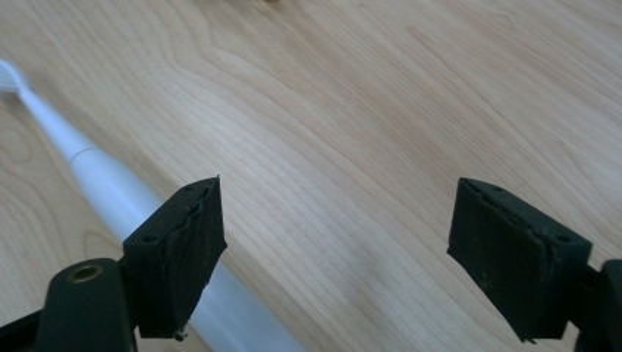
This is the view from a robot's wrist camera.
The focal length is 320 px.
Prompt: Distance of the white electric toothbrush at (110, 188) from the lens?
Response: 144 mm

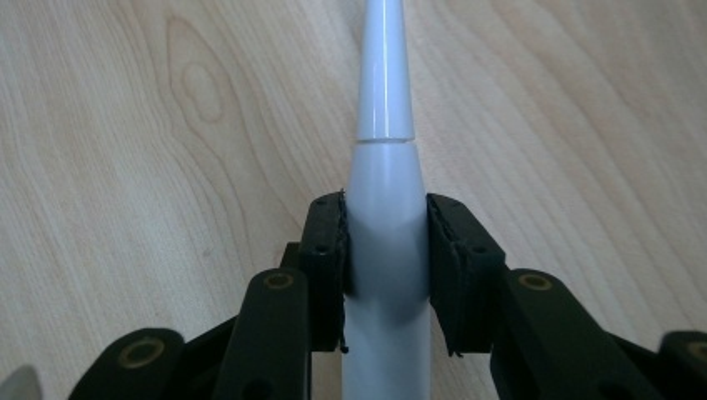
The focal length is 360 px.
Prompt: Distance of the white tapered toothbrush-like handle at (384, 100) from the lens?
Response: 87 mm

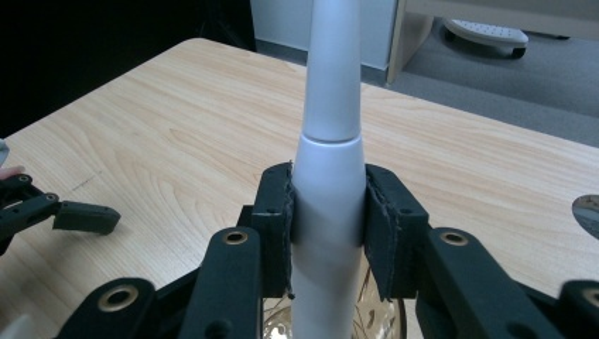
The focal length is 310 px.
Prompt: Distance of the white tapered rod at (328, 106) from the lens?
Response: 80 mm

